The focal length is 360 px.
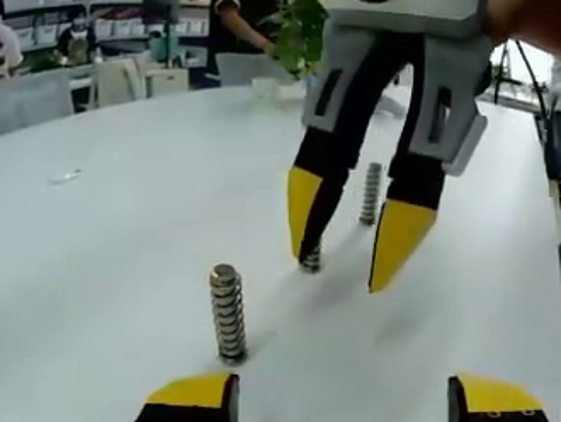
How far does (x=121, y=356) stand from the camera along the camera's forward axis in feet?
0.599

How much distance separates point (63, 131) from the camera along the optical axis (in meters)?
0.722

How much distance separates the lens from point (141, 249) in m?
0.289

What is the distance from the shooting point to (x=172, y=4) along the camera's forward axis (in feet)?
11.209

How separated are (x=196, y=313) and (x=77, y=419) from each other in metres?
0.104

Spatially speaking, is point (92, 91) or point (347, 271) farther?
point (92, 91)

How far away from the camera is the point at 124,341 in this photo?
19.4cm

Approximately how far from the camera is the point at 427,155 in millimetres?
148

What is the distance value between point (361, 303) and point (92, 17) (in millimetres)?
5088

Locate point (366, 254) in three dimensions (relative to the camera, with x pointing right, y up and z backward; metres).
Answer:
(0.069, -0.035, -0.285)

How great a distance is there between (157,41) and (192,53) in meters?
0.909

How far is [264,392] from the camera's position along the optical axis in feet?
0.545

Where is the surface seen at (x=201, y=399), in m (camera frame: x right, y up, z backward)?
(-0.025, -0.054, -0.093)

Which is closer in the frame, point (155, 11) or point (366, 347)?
point (366, 347)

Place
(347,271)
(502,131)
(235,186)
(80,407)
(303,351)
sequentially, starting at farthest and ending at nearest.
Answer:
1. (502,131)
2. (235,186)
3. (347,271)
4. (303,351)
5. (80,407)

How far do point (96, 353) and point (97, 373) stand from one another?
17 mm

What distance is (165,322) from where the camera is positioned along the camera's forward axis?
21.1 centimetres

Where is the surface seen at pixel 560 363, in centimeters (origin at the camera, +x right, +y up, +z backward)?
(17.0, -9.9, -16.0)

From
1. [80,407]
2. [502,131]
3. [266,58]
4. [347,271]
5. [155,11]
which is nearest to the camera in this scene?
[80,407]

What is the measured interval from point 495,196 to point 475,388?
1.303 feet

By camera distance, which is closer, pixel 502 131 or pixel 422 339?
pixel 422 339

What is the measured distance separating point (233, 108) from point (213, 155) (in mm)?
438

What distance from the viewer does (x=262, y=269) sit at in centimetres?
26.6
